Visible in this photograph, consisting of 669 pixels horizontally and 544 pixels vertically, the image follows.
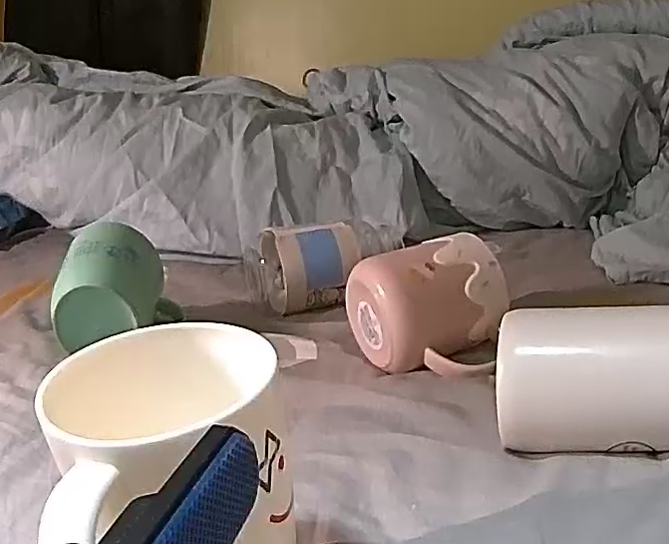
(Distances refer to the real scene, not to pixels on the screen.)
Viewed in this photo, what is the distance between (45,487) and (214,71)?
3.254 ft

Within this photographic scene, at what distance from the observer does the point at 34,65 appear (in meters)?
0.807

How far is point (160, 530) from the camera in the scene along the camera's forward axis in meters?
0.086

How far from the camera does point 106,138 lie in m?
0.726

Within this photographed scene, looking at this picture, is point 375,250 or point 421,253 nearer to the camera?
point 421,253

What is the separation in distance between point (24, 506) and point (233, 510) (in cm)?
22.0

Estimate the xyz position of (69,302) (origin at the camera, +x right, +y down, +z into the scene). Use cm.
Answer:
(-19.8, 2.3, 42.2)

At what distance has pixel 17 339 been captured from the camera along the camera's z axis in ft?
1.514

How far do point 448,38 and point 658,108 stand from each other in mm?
421

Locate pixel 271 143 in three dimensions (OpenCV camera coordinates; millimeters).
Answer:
(-78, -148, 712)

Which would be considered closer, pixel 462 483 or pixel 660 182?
pixel 462 483

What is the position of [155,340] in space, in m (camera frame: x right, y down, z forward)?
(-0.065, 0.024, 0.211)

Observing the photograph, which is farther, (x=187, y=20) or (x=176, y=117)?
(x=187, y=20)

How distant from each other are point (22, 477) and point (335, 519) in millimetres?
172

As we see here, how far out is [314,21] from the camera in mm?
1066

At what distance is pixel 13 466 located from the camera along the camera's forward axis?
295 mm

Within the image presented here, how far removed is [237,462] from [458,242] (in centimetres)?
33.5

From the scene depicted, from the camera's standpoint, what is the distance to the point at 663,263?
0.528 metres

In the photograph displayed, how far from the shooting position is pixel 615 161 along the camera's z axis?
738 millimetres

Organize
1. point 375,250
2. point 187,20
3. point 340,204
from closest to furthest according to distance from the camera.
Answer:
point 375,250 → point 340,204 → point 187,20

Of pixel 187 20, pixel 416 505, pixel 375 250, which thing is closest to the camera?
pixel 416 505

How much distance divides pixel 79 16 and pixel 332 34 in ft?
1.757

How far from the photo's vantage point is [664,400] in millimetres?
247
